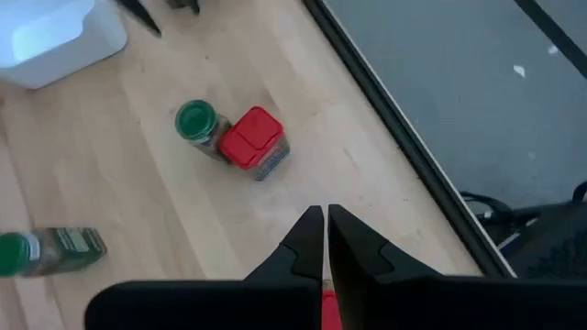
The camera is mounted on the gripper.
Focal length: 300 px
which nearer the surface at (459, 156) or the surface at (371, 172): surface at (371, 172)
the surface at (485, 64) depth (from camera) (millimeters): 1266
larger camera distance the surface at (490, 55) or the surface at (101, 209): surface at (490, 55)
